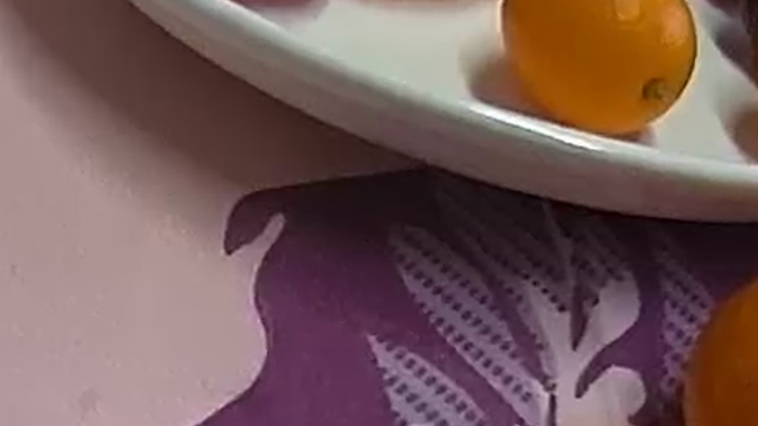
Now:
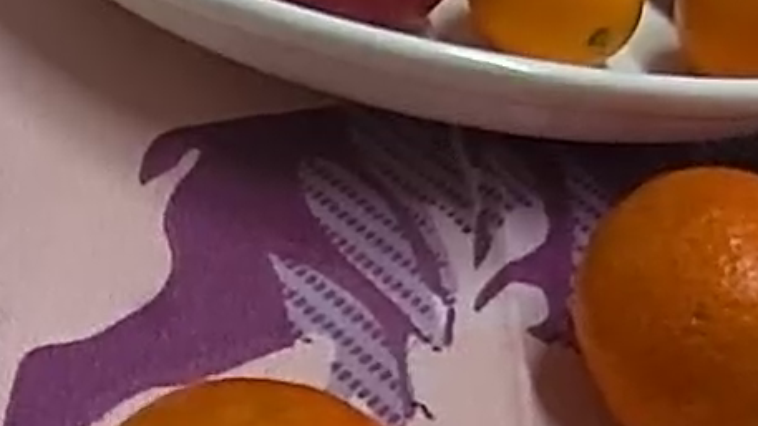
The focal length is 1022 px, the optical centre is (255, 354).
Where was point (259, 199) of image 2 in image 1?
[351, 272]
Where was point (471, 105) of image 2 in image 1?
[566, 180]
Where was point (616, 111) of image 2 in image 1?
[715, 195]
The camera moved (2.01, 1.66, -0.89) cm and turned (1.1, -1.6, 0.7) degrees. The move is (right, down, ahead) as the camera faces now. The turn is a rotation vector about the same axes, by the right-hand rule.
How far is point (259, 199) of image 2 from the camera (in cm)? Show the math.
Match in image 1: (351, 272)
Lens distortion: small
With the camera's turn undone = (351, 272) rotated by (-1.1, 1.6, -0.7) degrees = (379, 290)
Shift in x = 379 - 259 = 120 px
Pixels from centre = 379 - 255 = 124 px
Depth = (focal length × move right - pixels from centre × move ahead) / shift = (1022 × 2.01 - 124 × (-0.89)) / 120 = (2054.22 - (-110.36)) / 120 = 2164.58 / 120 = 18.0 cm
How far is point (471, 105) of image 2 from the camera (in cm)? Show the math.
Match in image 1: (566, 180)
Lens distortion: too large to triangulate
Depth by eye ≈ 15.9 cm
